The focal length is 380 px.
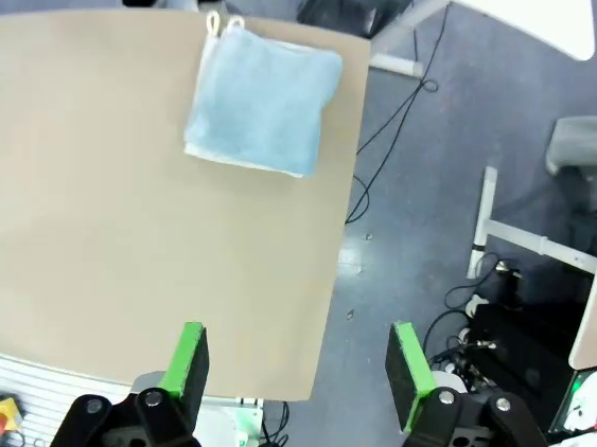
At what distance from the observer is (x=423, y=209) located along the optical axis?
60.72 inches

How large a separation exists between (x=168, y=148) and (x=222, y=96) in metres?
0.112

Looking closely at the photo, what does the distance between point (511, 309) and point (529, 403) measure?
49.4 centimetres

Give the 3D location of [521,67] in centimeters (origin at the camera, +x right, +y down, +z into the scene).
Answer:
(105.2, -74.3, 150.0)

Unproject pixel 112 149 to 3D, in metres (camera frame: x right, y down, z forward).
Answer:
(-0.267, -0.108, 0.505)

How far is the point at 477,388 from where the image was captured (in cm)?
163.8

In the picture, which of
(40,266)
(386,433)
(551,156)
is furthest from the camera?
(386,433)

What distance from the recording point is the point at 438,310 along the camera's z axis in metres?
1.634

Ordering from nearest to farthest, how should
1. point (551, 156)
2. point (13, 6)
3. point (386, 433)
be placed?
point (13, 6), point (551, 156), point (386, 433)

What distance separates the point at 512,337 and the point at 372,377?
2.190ft

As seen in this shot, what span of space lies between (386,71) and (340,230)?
1.087 meters

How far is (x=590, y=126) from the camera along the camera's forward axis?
1293mm

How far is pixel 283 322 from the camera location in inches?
23.08

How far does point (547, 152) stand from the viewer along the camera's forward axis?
5.213 feet

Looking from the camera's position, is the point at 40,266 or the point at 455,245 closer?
the point at 40,266

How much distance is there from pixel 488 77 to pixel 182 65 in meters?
1.470

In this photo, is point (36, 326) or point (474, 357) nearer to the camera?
point (36, 326)

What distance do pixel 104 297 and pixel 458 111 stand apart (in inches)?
58.61

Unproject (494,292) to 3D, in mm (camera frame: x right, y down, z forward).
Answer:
(943, 325, 1661)

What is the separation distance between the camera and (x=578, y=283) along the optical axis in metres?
1.756

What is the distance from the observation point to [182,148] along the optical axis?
520 mm

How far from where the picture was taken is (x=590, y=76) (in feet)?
5.143

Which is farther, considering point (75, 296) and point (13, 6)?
point (13, 6)
